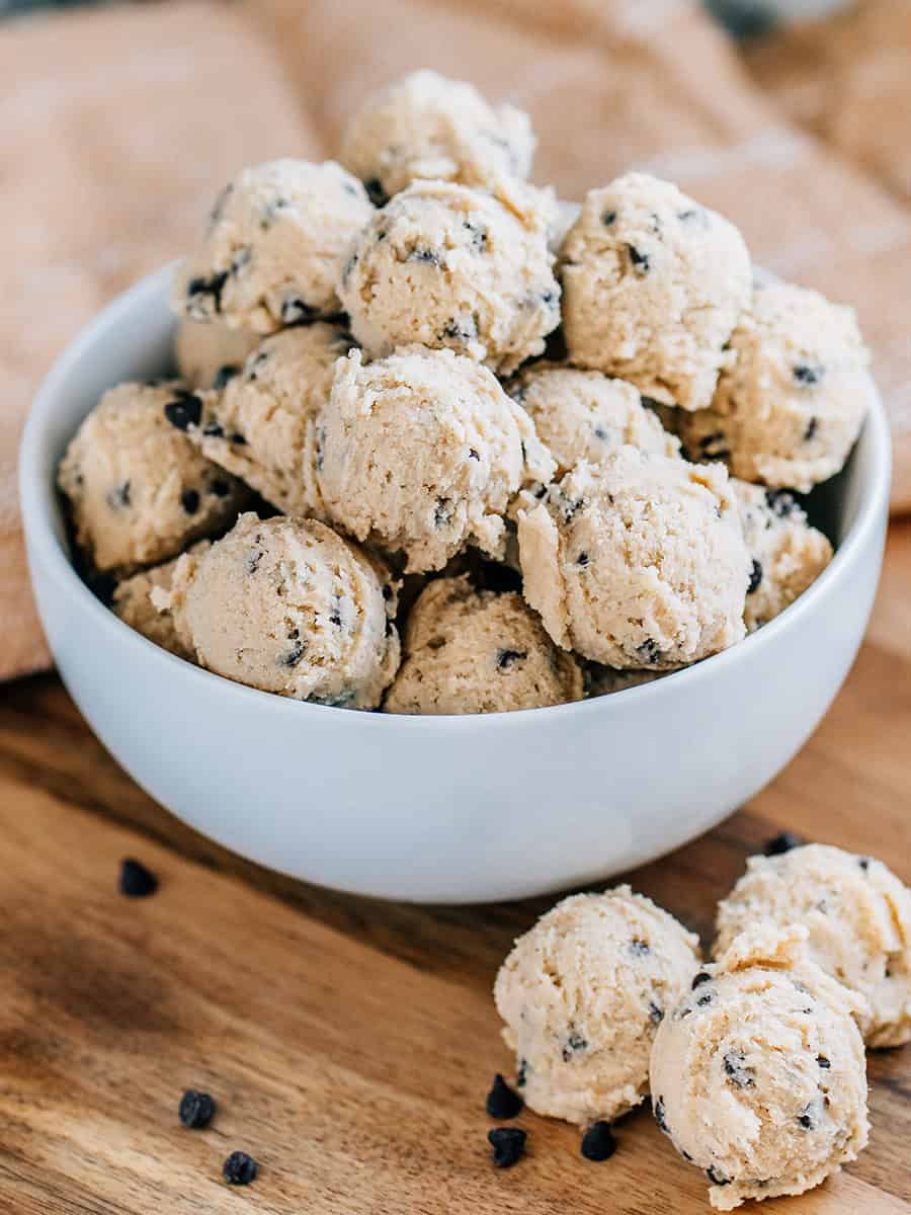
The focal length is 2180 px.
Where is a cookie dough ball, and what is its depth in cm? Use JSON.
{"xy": [652, 290], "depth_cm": 38.2}
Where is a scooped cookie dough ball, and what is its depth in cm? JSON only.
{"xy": [763, 1070], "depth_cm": 35.1}
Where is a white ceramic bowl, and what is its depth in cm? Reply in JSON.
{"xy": [439, 765], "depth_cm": 36.0}
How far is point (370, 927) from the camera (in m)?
0.41
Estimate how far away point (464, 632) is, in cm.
37.4
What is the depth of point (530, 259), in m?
0.38
